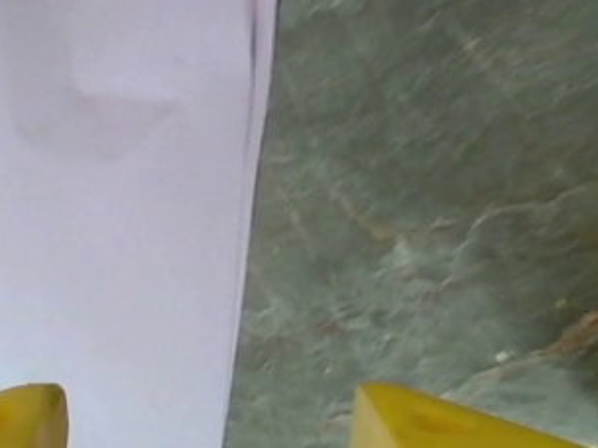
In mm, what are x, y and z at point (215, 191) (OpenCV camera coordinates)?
(-16, -6, 147)

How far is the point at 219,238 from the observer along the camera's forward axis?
0.148 metres

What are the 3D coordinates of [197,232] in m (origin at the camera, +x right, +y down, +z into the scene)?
(-0.020, 0.002, 0.152)

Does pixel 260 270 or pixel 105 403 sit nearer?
pixel 260 270

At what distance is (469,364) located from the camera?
0.117 meters

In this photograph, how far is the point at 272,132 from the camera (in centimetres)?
13.4

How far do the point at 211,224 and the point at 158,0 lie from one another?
0.046 m

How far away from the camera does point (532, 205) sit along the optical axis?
0.349 ft

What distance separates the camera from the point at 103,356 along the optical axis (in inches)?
7.12

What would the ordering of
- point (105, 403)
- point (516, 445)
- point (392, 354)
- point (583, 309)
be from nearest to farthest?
point (516, 445)
point (583, 309)
point (392, 354)
point (105, 403)

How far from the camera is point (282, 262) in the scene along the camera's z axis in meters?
0.138

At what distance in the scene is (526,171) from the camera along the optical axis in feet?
0.348

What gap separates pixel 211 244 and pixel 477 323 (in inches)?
2.17

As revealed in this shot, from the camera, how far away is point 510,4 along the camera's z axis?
0.103 meters

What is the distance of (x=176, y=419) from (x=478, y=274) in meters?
0.081

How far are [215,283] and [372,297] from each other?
0.037m

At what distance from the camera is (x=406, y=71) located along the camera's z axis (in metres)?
0.115

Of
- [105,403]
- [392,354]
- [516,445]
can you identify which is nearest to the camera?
[516,445]

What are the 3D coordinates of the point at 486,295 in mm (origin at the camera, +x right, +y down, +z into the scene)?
(26, 10, 113)

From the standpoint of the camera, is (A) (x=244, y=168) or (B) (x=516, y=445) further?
(A) (x=244, y=168)

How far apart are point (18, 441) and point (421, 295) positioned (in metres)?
0.064

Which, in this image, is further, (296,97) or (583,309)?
(296,97)
